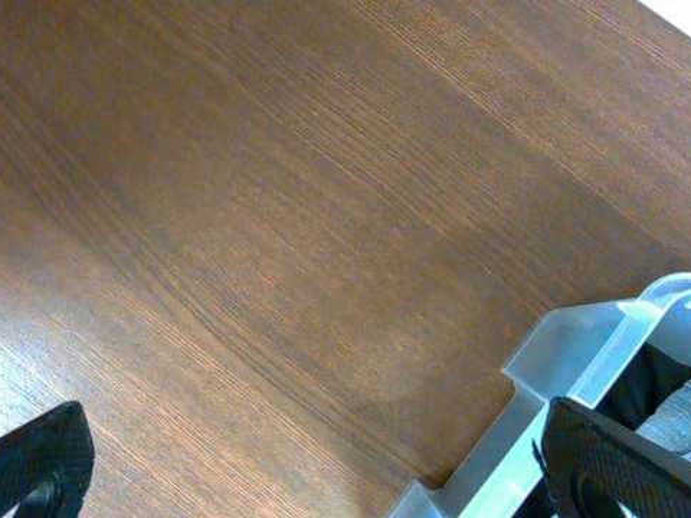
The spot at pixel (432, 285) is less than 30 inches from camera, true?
yep
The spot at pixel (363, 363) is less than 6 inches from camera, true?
nope
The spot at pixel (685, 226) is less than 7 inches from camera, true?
nope
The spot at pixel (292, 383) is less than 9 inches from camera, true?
nope
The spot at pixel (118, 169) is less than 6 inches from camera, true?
nope
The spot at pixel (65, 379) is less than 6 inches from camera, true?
nope
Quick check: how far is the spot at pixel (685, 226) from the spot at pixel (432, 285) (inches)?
8.0
